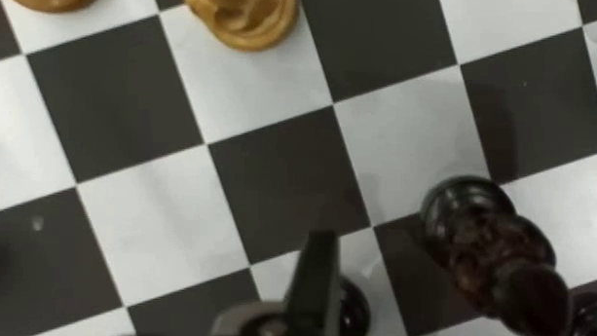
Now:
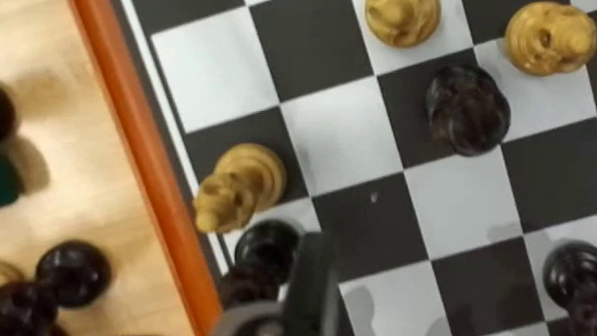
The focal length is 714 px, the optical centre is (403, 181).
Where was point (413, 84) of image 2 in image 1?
[79, 65]
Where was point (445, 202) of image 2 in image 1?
[140, 226]
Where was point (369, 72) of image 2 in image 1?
[15, 49]
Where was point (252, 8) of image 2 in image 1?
out of view
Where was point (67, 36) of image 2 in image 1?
out of view
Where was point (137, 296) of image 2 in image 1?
out of view
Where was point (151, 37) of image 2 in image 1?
out of view
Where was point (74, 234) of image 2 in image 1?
out of view
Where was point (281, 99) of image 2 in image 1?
out of view
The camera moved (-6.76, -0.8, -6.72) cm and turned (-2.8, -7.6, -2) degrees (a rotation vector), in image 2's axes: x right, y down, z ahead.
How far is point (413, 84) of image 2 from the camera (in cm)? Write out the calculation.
Same point in image 1: (79, 65)
Lens distortion: small
With the camera's turn undone = (79, 65) rotated by (2.8, 7.6, 2) degrees = (190, 26)
Disparity in x = 190 - 413 = -223 px
Pixels from centre = 190 - 403 = -213 px
Depth = (focal length · move right - pixels from centre · move ahead) / disparity = (714 · (-6.76) - (-213) · (-6.72)) / (-223) = (-4826.64 - 1431.36) / (-223) = -6258 / (-223) = 28.1 cm
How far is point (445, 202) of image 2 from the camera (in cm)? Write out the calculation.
Same point in image 1: (140, 226)
Lens distortion: small
With the camera's turn undone = (140, 226) rotated by (2.8, 7.6, 2) degrees = (243, 183)
Disparity in x = 243 - 445 = -202 px
Pixels from centre = 243 - 403 = -160 px
Depth = (focal length · move right - pixels from centre · move ahead) / disparity = (714 · (-6.76) - (-160) · (-6.72)) / (-202) = (-4826.64 - 1075.2) / (-202) = -5901.84 / (-202) = 29.2 cm
